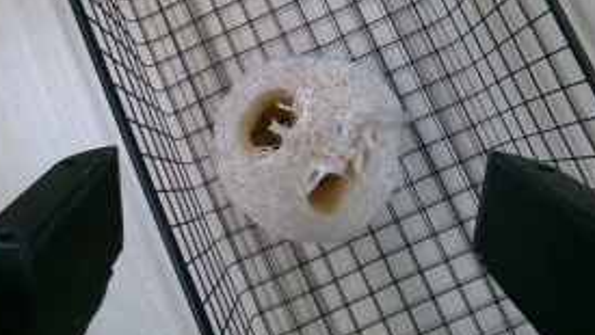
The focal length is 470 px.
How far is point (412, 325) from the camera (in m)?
0.218
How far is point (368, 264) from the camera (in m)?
0.222
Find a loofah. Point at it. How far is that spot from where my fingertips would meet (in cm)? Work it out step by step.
Where the fingertips would meet: pixel (289, 165), depth ~ 11.2 cm
Loofah: pixel (303, 163), depth ~ 15.0 cm
Ahead = object depth - fingertip depth = 15.0 - 11.2 = 3.8 cm
Right of the fingertips ~ 0.8 cm
Down from the fingertips ~ 0.2 cm
Distance = sqrt(ahead**2 + right**2 + down**2) = sqrt(3.8**2 + 0.8**2 + 0.2**2) = 3.9 cm
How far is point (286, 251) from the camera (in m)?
0.225
